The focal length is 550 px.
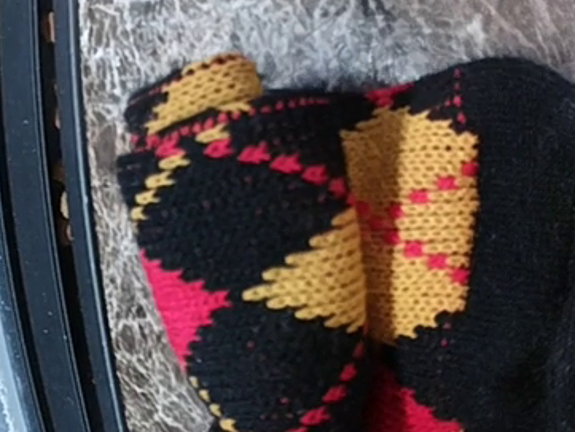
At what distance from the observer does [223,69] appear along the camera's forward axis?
0.209ft

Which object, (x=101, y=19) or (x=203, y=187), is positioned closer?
(x=203, y=187)

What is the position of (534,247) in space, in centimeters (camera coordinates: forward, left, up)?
(6.3, -3.1, -0.4)

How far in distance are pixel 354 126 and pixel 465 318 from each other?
0.03 metres

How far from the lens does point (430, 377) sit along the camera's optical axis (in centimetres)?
6.8

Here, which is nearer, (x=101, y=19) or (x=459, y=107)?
(x=459, y=107)

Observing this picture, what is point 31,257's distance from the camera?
0.15m

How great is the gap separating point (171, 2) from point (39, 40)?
0.171 ft

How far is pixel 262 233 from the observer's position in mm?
62

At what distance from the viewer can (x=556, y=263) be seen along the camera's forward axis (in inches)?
2.44

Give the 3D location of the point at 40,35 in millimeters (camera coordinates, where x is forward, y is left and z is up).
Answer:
(134, 67, 50)

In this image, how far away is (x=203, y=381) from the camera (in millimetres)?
68

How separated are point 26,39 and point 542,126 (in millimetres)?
132

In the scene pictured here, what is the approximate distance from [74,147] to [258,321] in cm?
8.9

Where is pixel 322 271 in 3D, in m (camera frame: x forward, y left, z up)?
(0.062, -0.004, -0.006)

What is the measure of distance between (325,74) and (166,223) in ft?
0.14

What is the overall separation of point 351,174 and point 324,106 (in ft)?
0.03

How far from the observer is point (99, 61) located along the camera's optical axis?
120 mm

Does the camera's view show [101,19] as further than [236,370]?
Yes

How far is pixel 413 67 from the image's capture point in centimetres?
8.3

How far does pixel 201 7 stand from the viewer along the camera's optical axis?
0.336 ft
